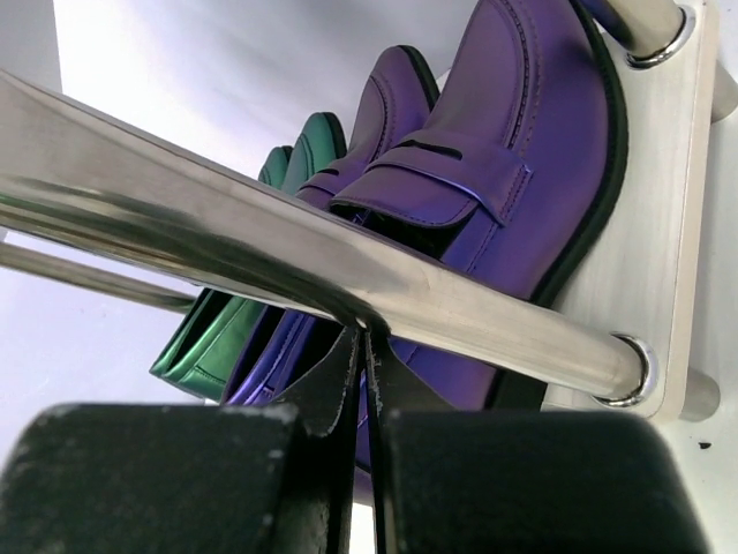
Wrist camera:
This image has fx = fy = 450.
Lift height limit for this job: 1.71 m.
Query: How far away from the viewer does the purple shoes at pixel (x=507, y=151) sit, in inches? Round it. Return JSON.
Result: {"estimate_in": 8}
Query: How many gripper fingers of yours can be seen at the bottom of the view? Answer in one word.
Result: Two
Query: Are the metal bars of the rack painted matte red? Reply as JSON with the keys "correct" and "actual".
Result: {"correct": false, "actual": "The bars are shiny, silver-coloured metal."}
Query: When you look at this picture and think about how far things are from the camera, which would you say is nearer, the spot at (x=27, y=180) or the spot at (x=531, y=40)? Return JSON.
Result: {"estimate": "spot at (x=27, y=180)"}
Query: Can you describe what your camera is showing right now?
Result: Purple and green loafers sit on a rack with shiny metal bars, with my two dark gripper fingers in front of them.
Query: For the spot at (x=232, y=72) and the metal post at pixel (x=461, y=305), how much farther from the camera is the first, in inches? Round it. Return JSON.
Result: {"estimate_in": 17}
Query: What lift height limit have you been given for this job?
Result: The lift height limit is 1.71 m.
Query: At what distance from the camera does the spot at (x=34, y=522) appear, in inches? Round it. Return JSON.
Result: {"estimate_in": 1}
